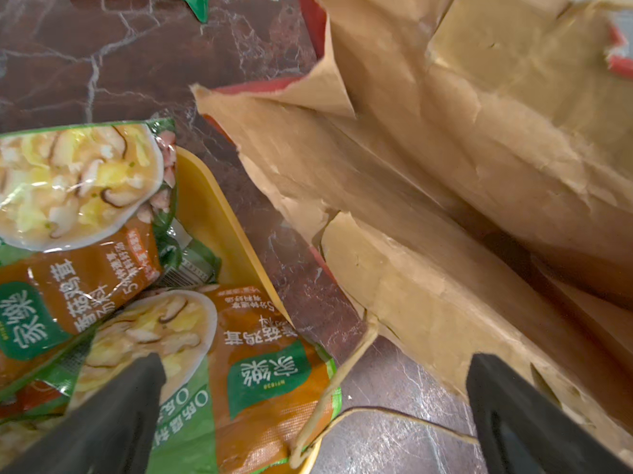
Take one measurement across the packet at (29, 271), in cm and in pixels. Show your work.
True size ≈ 12.3 cm
Edge pixels: (10, 134), (43, 367)
Apparent size = √((43 - 10)² + (367 - 134)²) = 235 px
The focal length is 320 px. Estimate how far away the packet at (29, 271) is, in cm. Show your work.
Distance = focal length · true size / apparent size = 320 · 12.3 / 235 = 16.7 cm
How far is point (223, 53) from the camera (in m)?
0.373
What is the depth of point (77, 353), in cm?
20.4
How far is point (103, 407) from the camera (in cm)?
7.2
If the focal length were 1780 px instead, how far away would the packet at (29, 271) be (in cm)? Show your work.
Distance = focal length · true size / apparent size = 1780 · 12.3 / 235 = 93.2 cm
